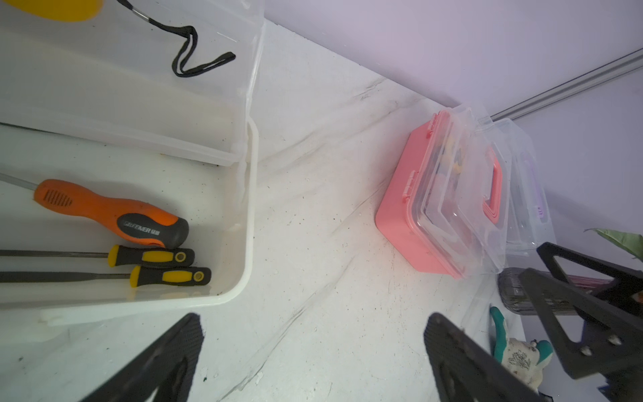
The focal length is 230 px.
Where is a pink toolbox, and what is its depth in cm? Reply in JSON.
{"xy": [440, 216], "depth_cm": 30.3}
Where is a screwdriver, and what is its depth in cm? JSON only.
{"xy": [135, 219], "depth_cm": 17.9}
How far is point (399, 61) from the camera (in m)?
0.463
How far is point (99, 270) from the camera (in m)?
0.187
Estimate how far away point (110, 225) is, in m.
0.176
